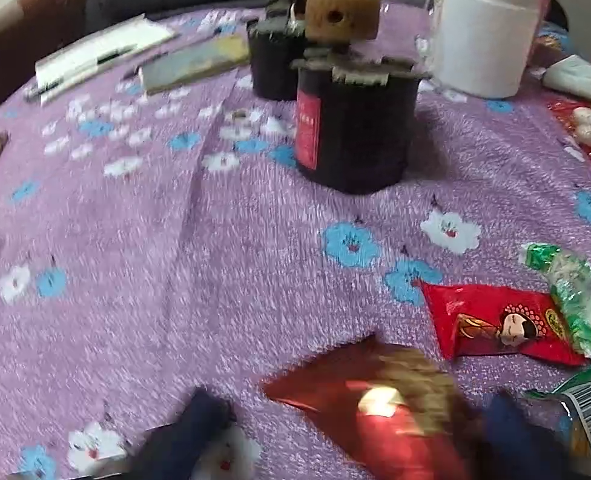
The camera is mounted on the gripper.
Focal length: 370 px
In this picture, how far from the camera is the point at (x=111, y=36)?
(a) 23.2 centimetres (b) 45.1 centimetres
b
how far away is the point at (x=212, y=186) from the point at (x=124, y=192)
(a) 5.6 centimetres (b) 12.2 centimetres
a
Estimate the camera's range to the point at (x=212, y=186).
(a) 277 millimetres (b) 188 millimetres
b
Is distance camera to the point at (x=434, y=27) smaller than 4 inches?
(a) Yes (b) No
b
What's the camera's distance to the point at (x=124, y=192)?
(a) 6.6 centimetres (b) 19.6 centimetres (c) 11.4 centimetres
b
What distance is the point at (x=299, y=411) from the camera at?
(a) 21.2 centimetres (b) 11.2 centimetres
b
